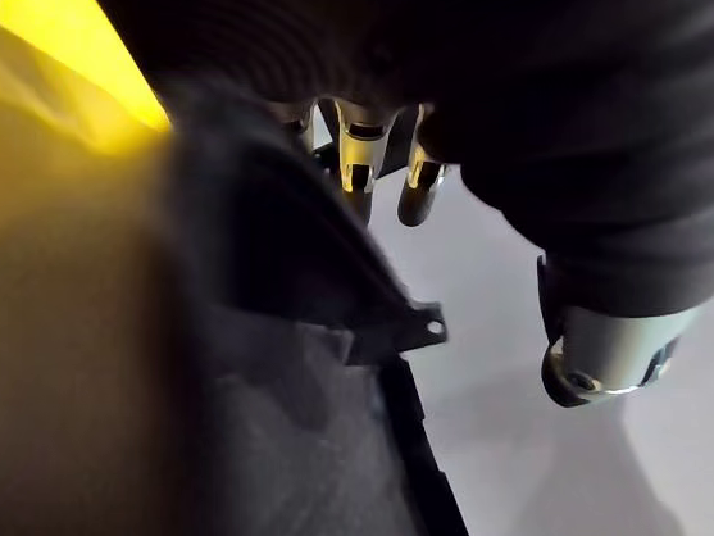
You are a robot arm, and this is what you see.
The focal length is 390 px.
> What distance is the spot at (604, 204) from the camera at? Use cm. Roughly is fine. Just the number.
6
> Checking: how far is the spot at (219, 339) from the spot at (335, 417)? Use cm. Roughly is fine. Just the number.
4
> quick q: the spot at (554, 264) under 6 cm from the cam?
No.
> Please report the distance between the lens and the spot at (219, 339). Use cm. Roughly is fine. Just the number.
7
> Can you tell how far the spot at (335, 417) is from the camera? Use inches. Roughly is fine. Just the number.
4
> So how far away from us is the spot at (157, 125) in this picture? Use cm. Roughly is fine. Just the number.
7
